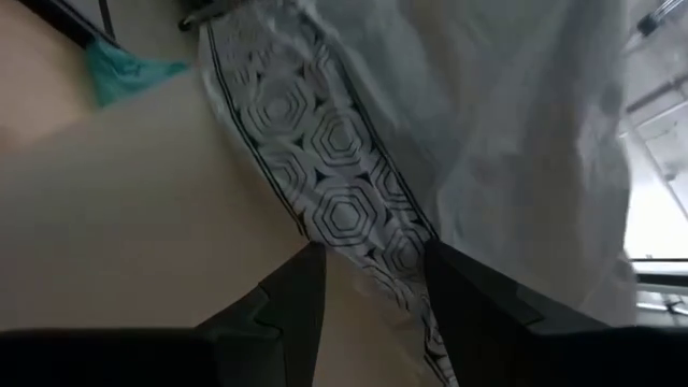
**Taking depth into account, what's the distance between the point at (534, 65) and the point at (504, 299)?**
0.09 m.

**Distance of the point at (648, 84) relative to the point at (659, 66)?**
0.14 m.

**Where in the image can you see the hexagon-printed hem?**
(344, 204)

